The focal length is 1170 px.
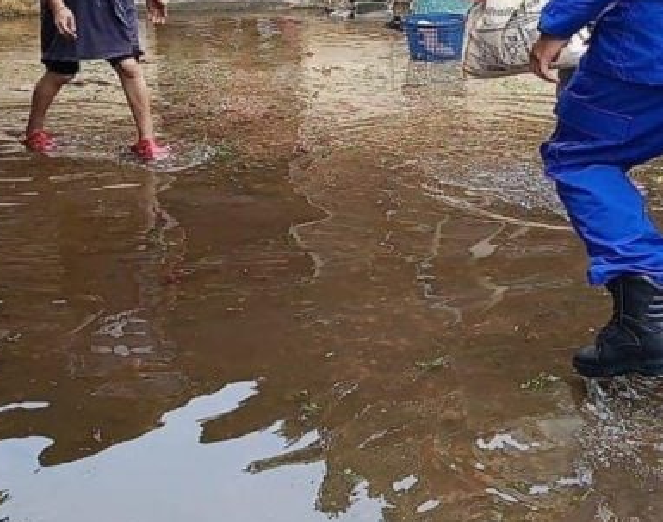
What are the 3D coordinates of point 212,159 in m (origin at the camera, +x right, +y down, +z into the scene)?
(-0.57, -0.49, 5.58)

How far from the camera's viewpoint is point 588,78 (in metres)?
3.04

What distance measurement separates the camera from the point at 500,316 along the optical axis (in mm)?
3719

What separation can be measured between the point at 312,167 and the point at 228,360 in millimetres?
2068

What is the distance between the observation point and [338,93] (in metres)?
6.88

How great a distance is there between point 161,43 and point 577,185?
5.96 m

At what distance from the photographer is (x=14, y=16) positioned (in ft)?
31.6

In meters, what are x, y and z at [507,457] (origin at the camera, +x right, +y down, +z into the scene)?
(0.43, 0.48, 2.92)

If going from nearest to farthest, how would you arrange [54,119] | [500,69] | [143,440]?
[143,440] < [500,69] < [54,119]

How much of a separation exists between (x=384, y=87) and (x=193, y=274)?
10.5 ft

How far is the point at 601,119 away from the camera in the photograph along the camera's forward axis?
3.03m

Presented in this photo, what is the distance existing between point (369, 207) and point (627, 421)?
6.48ft

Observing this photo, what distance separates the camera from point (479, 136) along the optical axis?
19.2ft

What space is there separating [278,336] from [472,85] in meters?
3.72

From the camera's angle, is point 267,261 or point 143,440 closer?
point 143,440

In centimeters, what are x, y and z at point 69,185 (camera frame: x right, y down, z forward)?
(-115, -34, 520)

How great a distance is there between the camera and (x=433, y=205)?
480 centimetres

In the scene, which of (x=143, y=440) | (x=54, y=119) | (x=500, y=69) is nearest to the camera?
(x=143, y=440)

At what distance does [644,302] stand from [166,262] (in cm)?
183

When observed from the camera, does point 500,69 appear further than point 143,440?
Yes

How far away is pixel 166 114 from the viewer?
6508mm

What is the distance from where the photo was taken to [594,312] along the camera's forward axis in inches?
146

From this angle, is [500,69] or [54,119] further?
[54,119]
